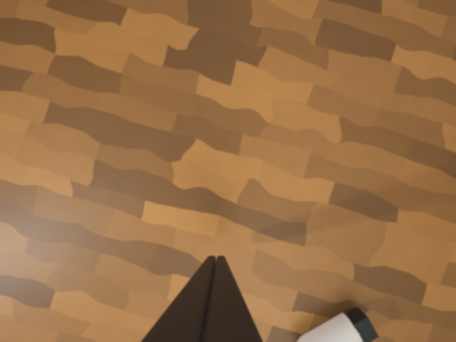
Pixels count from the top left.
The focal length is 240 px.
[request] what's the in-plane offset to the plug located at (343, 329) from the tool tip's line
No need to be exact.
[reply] 0.08 m to the right and 0.05 m down
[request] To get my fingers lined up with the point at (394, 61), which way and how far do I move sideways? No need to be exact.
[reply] 0.12 m to the right
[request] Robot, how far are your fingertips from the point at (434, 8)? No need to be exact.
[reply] ~0.23 m
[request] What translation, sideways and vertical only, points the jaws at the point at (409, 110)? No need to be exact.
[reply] 0.13 m to the right and 0.10 m up
